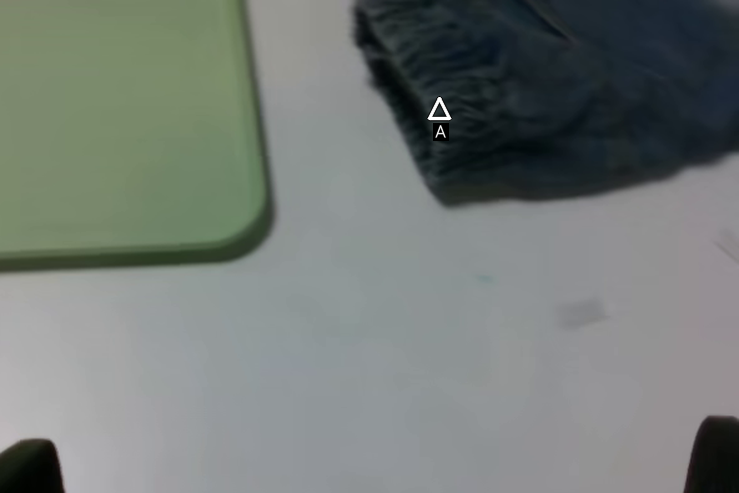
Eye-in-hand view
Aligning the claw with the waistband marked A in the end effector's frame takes 5 cm to the right and 1 cm up.
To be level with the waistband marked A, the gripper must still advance 29 cm.
